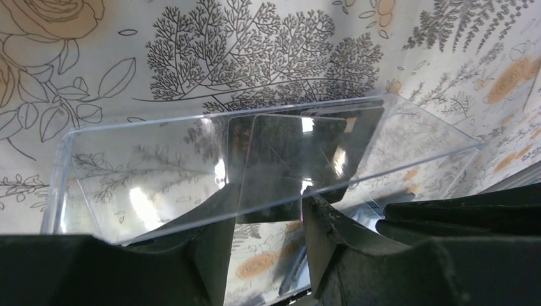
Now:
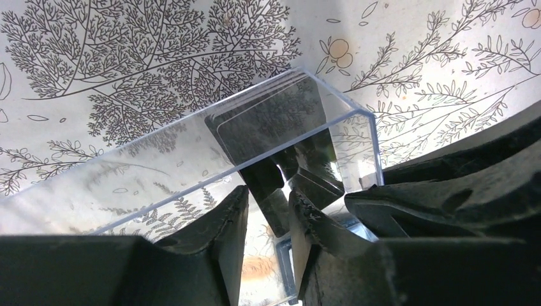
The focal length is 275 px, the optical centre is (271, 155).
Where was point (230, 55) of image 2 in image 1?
[333, 82]
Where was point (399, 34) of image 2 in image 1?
[426, 83]
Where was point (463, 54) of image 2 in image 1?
[446, 100]
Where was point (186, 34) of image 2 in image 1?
[313, 60]
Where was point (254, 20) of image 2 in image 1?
[360, 59]
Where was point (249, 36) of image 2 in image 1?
[351, 70]
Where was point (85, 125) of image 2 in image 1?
[184, 130]
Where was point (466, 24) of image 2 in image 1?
[455, 82]
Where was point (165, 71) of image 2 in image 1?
[282, 88]
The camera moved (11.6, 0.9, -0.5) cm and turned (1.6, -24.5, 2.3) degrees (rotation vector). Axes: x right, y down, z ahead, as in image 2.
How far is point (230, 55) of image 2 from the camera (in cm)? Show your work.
Match in image 1: (333, 82)
Lens distortion: small
Corrected for the turn = (333, 82) rotated by (-1.6, 24.5, -2.3) degrees = (475, 70)
Parallax in x = 475 - 230 = 245 px
Pixels from centre = 475 - 271 = 204 px
Depth = (focal length · move right - pixels from centre · move ahead) / parallax = (275 · 11.6 - 204 · (-0.5)) / 245 = (3190 - (-102)) / 245 = 3292 / 245 = 13.4 cm
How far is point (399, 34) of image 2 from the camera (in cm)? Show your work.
Match in image 1: (426, 83)
Lens distortion: small
Corrected for the turn = (426, 83) rotated by (-1.6, 24.5, -2.3) degrees = (640, 47)
Parallax in x = 640 - 399 = 241 px
Pixels from centre = 640 - 271 = 369 px
Depth = (focal length · move right - pixels from centre · move ahead) / parallax = (275 · 11.6 - 369 · (-0.5)) / 241 = (3190 - (-184.5)) / 241 = 3374.5 / 241 = 14.0 cm
